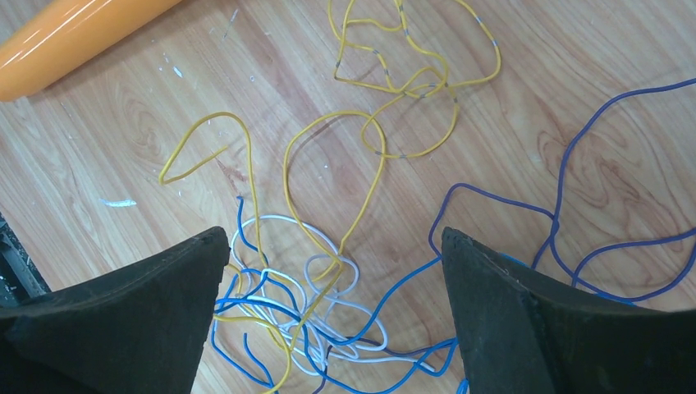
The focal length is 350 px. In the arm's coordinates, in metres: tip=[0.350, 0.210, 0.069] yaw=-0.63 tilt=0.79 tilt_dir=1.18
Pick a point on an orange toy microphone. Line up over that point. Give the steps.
Orange toy microphone: pixel (78, 26)
Where the gripper would land: (356, 216)
Gap right in the picture: about -0.160 m
Gap up in the picture: about 0.110 m
Picture right, in the arm's axes = (cos(yaw), sin(yaw)) = (cos(-0.63), sin(-0.63)) = (0.808, -0.589)
Picture up, in the arm's axes = (-sin(yaw), cos(yaw)) = (0.589, 0.808)
Move = gap right * picture right + gap up * picture up = -0.160 * (0.808, -0.589) + 0.110 * (0.589, 0.808) = (-0.064, 0.183) m
Target = tip + move = (0.350, 0.210) + (-0.064, 0.183) = (0.286, 0.393) m
Length of the move = sqrt((-0.064)^2 + 0.183^2) = 0.194 m
Lined up before moving (within 0.02 m)? 0.194 >= 0.02, so no
